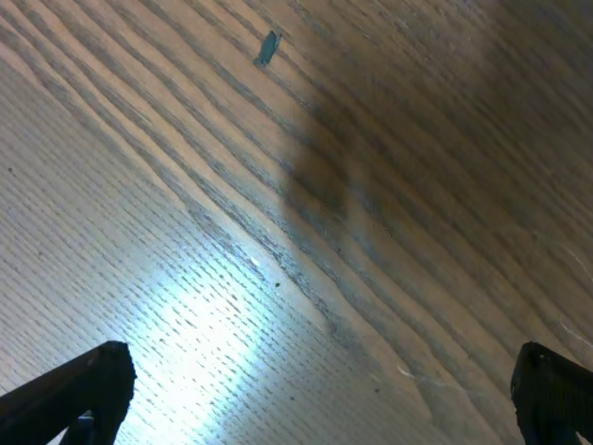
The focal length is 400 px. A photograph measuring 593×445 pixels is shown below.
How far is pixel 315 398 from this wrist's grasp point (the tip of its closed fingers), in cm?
10.0

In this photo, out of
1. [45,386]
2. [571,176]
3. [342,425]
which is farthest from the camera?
[342,425]

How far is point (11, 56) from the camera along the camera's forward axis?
175 mm

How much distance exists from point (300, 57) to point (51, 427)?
5.72 inches

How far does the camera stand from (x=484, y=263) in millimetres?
168

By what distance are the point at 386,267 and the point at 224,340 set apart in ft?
0.262

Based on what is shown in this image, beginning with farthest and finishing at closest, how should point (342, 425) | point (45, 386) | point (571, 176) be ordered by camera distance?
point (342, 425)
point (571, 176)
point (45, 386)

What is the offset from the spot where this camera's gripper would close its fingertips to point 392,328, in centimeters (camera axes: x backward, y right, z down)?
(-8.1, 3.9, 1.3)

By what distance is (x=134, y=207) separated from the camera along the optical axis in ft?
0.587

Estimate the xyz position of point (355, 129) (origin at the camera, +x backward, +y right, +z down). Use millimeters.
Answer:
(-166, 25, -39)

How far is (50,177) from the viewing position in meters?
0.181

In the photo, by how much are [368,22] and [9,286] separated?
0.647 feet

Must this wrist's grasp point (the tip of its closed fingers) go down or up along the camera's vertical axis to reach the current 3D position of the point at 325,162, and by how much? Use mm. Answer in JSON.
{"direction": "up", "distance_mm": 59}

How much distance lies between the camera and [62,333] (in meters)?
0.190

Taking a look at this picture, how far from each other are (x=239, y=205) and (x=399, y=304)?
0.082m

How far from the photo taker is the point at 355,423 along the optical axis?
183 millimetres

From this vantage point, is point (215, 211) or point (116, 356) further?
point (215, 211)

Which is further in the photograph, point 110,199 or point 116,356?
point 110,199

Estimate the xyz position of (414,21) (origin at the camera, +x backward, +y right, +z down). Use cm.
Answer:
(-15.8, 4.7, -8.0)

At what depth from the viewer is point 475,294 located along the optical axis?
0.558 feet

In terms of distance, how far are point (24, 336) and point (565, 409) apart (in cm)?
21.5

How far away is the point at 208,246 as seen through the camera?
17.8cm

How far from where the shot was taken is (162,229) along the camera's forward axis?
179 mm

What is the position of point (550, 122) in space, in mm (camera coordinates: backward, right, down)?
(-158, 104, -41)

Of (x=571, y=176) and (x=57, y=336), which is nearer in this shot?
(x=571, y=176)

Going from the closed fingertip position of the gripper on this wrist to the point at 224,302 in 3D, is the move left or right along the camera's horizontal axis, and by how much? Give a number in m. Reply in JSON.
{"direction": "left", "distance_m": 0.036}

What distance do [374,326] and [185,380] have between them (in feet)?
0.298
